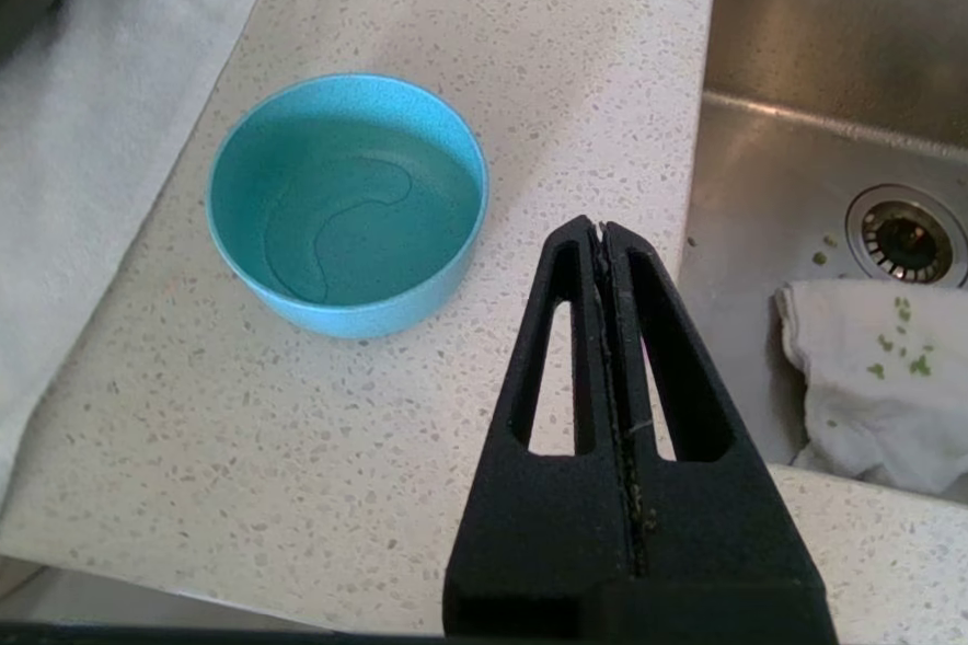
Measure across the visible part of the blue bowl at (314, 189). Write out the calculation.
True span ≈ 11.4 cm
Opposite edges: (218, 152), (468, 248)
Span in the image = √((468 - 218)² + (248 - 152)²) = 268 px
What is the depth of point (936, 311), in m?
0.60
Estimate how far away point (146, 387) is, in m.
0.30
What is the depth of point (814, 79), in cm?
65.2
